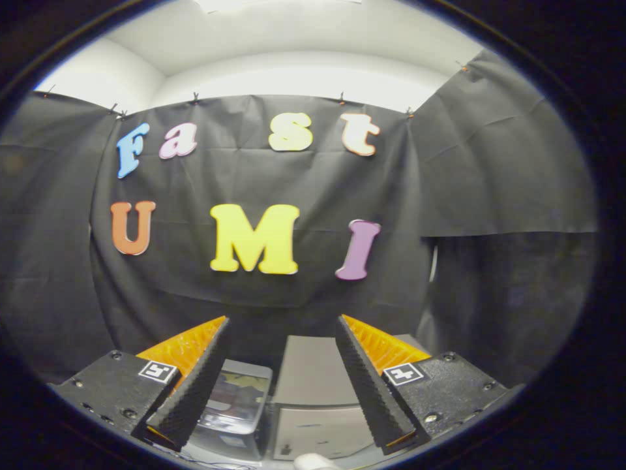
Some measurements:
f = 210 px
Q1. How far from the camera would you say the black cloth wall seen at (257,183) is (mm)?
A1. 808 millimeters

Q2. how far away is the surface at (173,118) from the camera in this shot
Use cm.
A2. 73.2 centimeters

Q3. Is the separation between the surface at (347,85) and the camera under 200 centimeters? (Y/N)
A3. Y

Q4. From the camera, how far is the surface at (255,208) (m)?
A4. 0.810 meters

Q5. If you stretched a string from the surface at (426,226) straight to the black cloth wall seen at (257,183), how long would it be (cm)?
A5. 74.4 centimeters

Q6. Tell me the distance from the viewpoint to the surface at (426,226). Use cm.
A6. 82.3 centimeters

